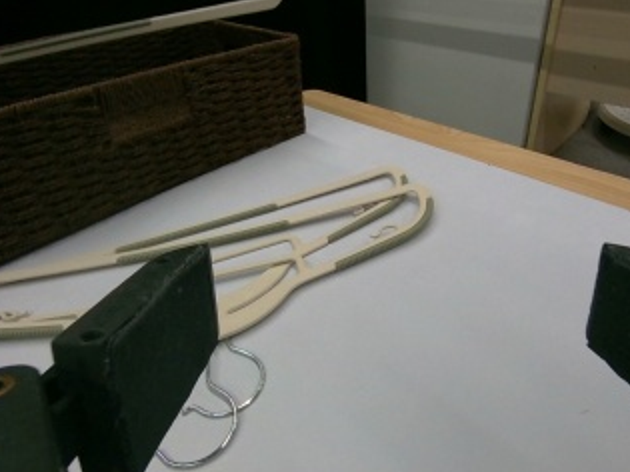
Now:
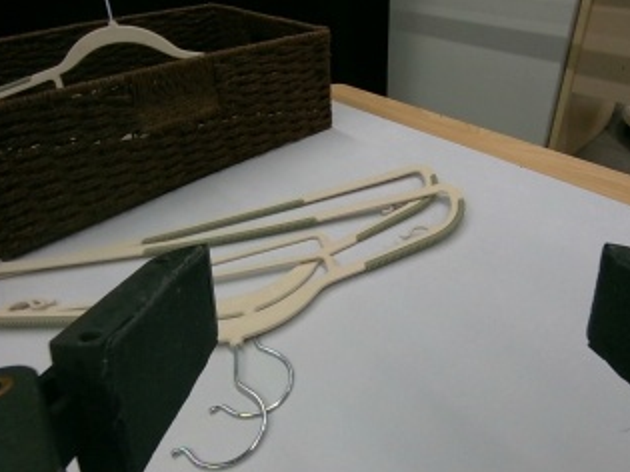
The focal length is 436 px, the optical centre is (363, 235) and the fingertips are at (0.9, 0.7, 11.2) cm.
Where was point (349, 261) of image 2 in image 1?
[319, 261]
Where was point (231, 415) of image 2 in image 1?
[202, 415]
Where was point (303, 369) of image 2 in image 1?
[275, 367]
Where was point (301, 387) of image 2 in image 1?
[273, 385]
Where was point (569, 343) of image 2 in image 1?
[549, 336]
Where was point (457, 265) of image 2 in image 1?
[425, 261]
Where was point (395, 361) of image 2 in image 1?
[364, 356]
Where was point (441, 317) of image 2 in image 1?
[409, 312]
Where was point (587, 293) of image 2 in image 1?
[568, 288]
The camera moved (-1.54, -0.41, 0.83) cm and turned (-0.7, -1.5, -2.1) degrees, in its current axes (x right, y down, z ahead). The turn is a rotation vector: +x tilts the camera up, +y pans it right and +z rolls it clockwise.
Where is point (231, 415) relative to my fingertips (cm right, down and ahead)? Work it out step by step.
In image 1: (202, 415)
Lens distortion: small
Corrected for the turn = (202, 415) rotated by (0.7, 1.5, 2.1) degrees = (209, 401)
Shift in x = 209 - 231 = -22 px
Pixels from centre = 209 - 363 = -154 px
Depth = (focal length * move right - pixels from centre * move ahead) / shift = (436 * (-1.54) - (-154) * 0.83) / (-22) = (-671.44 - (-127.82)) / (-22) = -543.62 / (-22) = 24.7 cm
Right of the camera = (x - centre x) * depth / focal length = (231 - 363) * 24.7 / 436 = -7.5 cm
Down from the camera = (y - centre y) * depth / focal length = (415 - 235) * 24.7 / 436 = 10.2 cm
From the fingertips = (right, down, depth) - fingertips = (-7.5, 10.2, 24.7) - (0.9, 0.7, 11.2) = (-8.4, 9.5, 13.5) cm
Between the fingers? no
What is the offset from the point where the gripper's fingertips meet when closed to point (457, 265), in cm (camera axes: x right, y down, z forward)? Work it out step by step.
In image 1: (425, 261)
Lens distortion: small
Corrected for the turn = (425, 261) rotated by (0.7, 1.5, 2.1) degrees = (436, 258)
Shift in x = 436 - 457 = -21 px
Pixels from centre = 436 - 363 = 73 px
Depth = (focal length * move right - pixels from centre * move ahead) / shift = (436 * (-1.54) - 73 * 0.83) / (-21) = (-671.44 - 60.59) / (-21) = -732.03 / (-21) = 34.9 cm
Right of the camera = (x - centre x) * depth / focal length = (457 - 363) * 34.9 / 436 = 7.5 cm
Down from the camera = (y - centre y) * depth / focal length = (265 - 235) * 34.9 / 436 = 2.4 cm
From the fingertips = (right, down, depth) - fingertips = (7.5, 2.4, 34.9) - (0.9, 0.7, 11.2) = (6.6, 1.7, 23.7) cm
Between the fingers? no
